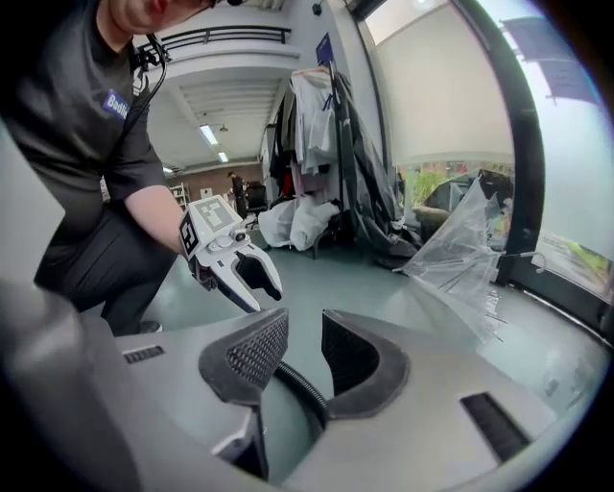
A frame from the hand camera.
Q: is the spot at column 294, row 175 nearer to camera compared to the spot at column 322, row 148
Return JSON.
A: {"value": false}
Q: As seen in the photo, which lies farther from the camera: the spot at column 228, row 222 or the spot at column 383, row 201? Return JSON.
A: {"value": "spot at column 383, row 201"}
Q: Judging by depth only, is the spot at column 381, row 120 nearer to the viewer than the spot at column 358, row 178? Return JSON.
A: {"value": false}
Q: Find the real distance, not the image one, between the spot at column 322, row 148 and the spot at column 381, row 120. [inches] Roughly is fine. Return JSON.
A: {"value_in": 28}
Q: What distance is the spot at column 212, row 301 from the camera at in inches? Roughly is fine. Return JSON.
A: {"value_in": 23}
